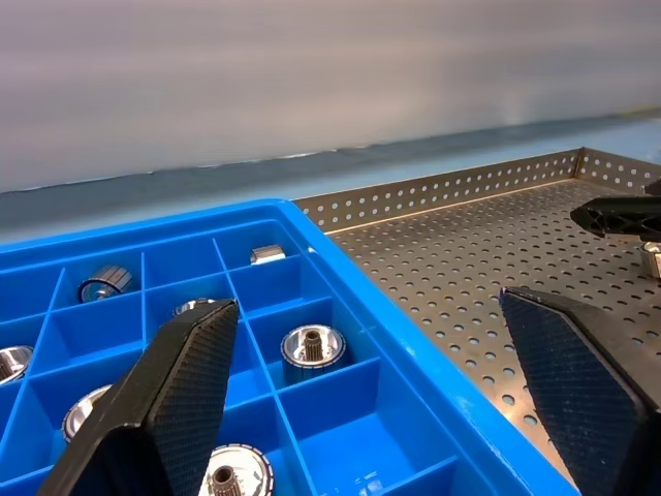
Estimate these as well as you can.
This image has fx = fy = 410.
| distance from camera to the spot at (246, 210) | 12.3 inches |
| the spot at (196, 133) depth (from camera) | 21.8 inches |
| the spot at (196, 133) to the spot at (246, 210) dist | 11.7 inches |
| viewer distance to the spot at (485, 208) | 17.9 inches |
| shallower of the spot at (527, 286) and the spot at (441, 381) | The spot at (441, 381) |
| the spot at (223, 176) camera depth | 21.5 inches |
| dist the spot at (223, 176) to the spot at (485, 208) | 13.2 inches |
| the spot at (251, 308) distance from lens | 10.9 inches |
